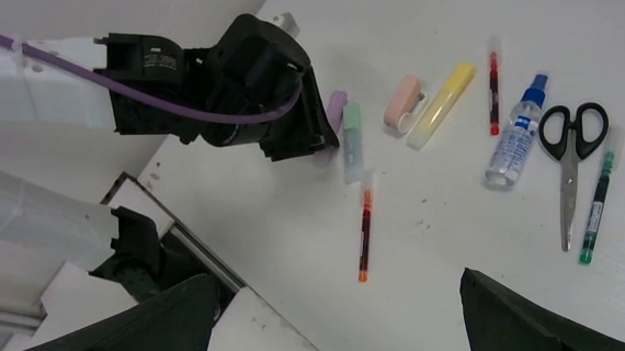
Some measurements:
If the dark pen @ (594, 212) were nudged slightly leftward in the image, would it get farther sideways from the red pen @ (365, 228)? No
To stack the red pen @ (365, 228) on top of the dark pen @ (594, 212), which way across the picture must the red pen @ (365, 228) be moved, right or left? Right
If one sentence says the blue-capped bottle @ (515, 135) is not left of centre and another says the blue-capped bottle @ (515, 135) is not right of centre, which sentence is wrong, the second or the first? The second
